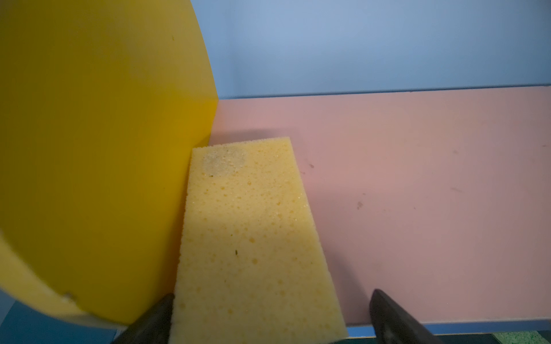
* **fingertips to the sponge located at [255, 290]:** 1.6 centimetres
